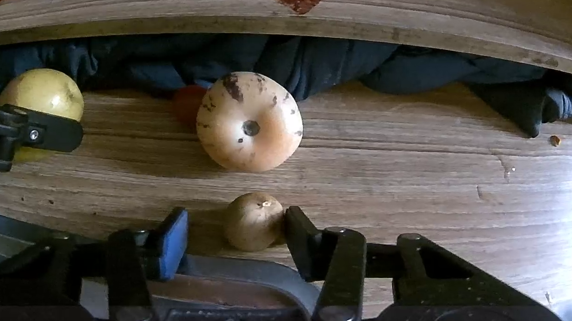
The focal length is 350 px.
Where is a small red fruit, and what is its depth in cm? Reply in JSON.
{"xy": [186, 99], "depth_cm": 19.4}
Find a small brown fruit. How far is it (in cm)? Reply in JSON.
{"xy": [253, 222], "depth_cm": 14.6}
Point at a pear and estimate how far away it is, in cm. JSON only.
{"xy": [46, 92], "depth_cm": 16.9}
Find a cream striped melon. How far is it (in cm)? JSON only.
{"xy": [249, 124], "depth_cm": 15.8}
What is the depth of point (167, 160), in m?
0.191
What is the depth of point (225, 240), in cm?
16.5
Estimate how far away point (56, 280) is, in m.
0.065
